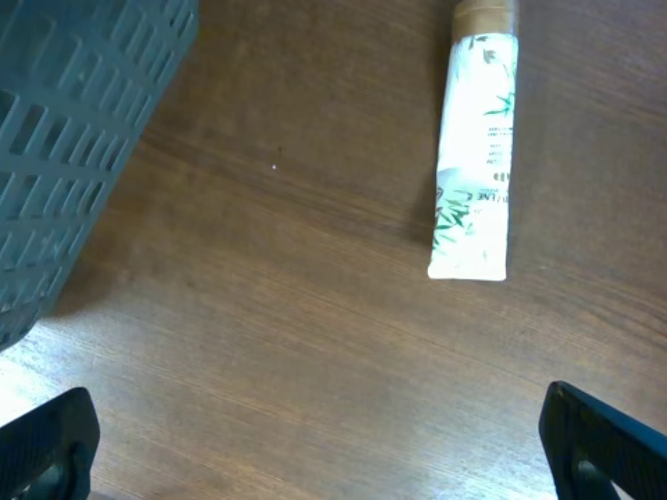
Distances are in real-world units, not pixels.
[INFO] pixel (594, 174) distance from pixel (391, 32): 206 mm.
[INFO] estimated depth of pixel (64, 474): 85 mm.
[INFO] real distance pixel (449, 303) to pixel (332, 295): 99 mm.
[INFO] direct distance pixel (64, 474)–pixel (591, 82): 434 mm.
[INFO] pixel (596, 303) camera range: 384 mm.
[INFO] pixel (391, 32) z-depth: 371 mm.
